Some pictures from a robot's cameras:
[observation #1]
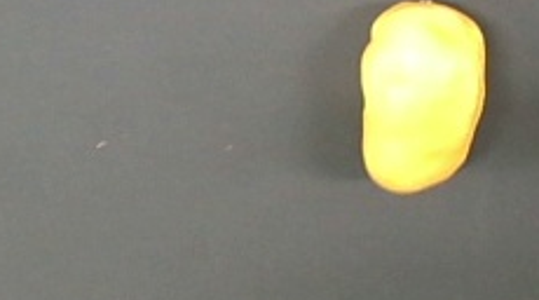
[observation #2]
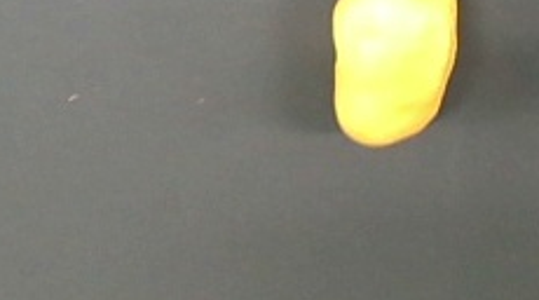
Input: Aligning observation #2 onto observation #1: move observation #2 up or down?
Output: down
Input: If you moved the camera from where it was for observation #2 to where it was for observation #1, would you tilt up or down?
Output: up
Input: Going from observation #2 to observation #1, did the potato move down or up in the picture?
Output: down
